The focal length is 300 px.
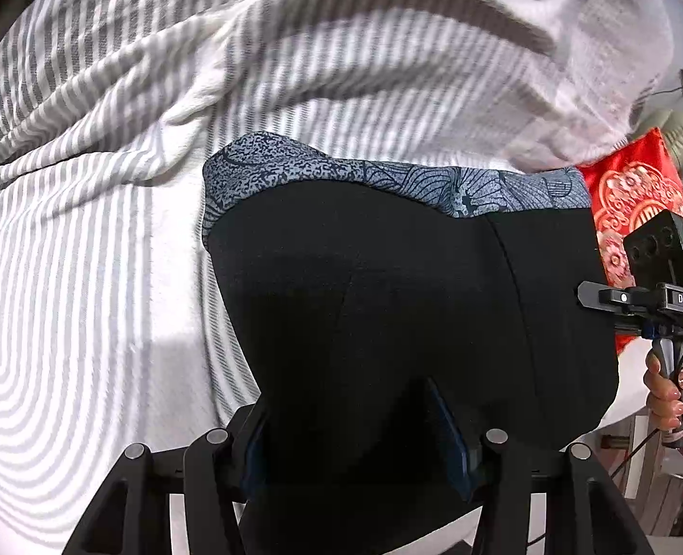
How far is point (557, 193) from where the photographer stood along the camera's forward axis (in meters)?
0.160

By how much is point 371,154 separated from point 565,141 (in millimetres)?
357

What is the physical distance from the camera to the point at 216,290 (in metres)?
0.226

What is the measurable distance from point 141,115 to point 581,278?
373mm

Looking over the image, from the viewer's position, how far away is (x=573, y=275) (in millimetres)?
153

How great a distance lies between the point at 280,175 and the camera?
12.7 centimetres

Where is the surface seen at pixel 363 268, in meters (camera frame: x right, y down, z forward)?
(0.009, -0.004, 0.123)

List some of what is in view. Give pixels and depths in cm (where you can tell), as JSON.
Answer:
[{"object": "pants", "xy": [403, 310], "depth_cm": 12.1}, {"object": "red cushion", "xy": [634, 199]}, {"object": "bedding", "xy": [91, 262]}, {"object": "patterned grey-blue band", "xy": [379, 180]}]

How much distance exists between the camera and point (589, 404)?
13.1 centimetres

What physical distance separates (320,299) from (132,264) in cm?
17.7

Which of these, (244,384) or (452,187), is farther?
(244,384)

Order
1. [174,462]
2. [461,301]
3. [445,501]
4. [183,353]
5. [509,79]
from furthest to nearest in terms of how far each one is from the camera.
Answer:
[509,79]
[183,353]
[461,301]
[445,501]
[174,462]

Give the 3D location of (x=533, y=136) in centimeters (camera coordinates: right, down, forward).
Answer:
(28.5, -22.2, 34.3)

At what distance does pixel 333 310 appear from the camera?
117 millimetres

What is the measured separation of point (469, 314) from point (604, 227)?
50.0 centimetres

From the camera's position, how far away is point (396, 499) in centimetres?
9.3

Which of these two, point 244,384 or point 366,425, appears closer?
point 366,425

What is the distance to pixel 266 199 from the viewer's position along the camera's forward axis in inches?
4.91
